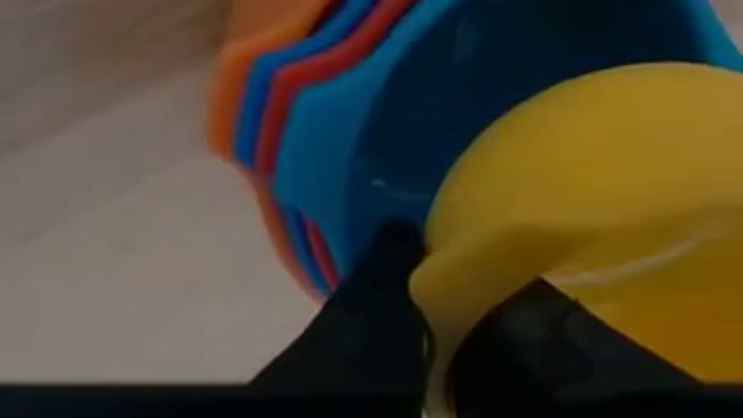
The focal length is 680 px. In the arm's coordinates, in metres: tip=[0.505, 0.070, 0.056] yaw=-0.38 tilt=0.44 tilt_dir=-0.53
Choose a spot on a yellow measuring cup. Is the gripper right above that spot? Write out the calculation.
Yellow measuring cup: pixel (657, 190)
Spot straight below the gripper: (311, 125)
Offset right in the picture ≈ 0.017 m
Offset up in the picture ≈ 0.020 m (measured in the arm's xy plane; from this camera angle, the point appears below the landing spot)
Picture right, in the arm's axes = (cos(yaw), sin(yaw)) = (cos(-0.38), sin(-0.38)) = (0.929, -0.371)
Picture up, in the arm's axes = (-sin(yaw), cos(yaw)) = (0.371, 0.929)
Move = offset right × picture right + offset up × picture up = 0.017 × (0.929, -0.371) + 0.020 × (0.371, 0.929) = (0.023, 0.012) m
New position = tip + move = (0.505, 0.070) + (0.023, 0.012) = (0.528, 0.082) m
Distance to move = √(0.023² + 0.012²) = 0.026 m
Lined up (within 0.02 m)? 0.026 ≥ 0.02, so no
